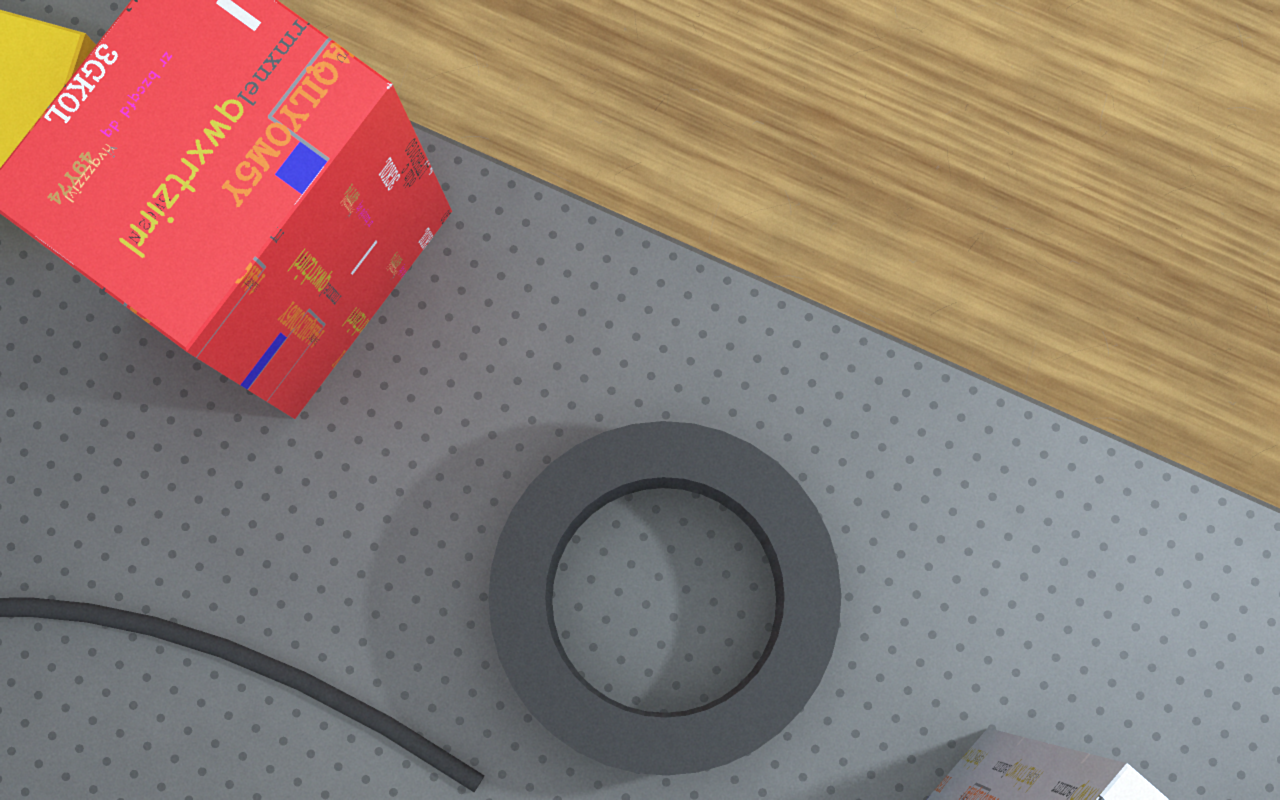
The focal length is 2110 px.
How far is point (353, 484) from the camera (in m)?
0.723
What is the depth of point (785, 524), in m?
0.673
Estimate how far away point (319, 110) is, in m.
0.564
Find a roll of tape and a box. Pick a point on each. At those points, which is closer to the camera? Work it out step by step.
Roll of tape: at (713, 478), depth ≈ 67.4 cm
Box: at (231, 187), depth ≈ 56.1 cm
Compare the depths: 56.1 < 67.4
Answer: box
